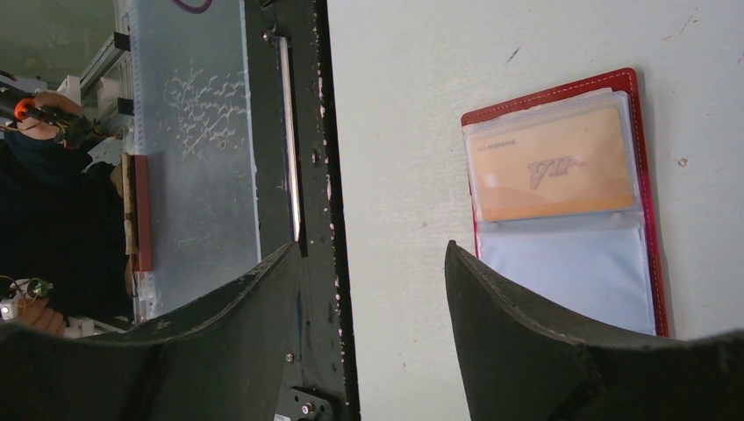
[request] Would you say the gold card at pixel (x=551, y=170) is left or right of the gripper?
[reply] right
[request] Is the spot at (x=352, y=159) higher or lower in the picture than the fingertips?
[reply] higher
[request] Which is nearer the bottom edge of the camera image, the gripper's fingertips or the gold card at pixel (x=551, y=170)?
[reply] the gripper's fingertips
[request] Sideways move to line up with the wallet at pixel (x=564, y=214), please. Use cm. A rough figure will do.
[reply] right: 11
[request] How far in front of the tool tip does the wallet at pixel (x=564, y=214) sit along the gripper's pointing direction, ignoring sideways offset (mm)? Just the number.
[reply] 56
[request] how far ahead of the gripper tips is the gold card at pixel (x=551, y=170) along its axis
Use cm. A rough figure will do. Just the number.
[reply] 8
